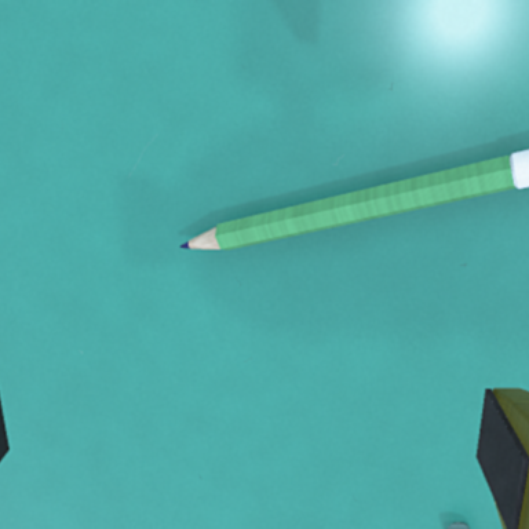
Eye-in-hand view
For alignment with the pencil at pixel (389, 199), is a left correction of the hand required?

nope

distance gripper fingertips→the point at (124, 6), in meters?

0.16 m

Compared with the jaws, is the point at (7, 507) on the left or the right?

left

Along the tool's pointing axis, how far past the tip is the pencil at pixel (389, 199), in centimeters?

10 cm

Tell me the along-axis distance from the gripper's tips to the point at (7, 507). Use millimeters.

201 mm

